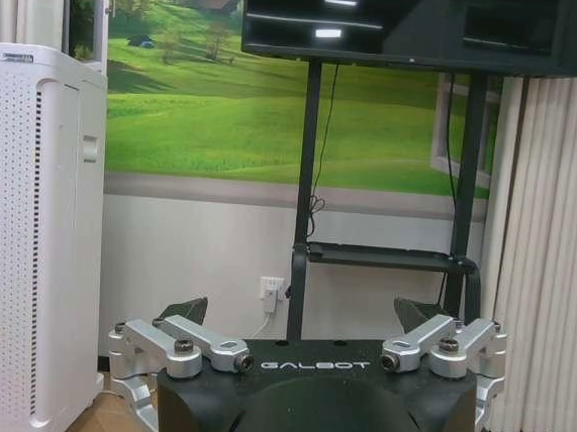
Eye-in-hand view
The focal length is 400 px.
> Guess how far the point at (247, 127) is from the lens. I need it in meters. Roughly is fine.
1.4 m.
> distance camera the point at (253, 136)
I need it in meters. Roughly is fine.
1.4 m.
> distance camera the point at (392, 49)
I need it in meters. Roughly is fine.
1.1 m.
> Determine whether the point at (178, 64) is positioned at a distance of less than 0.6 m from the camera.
No.
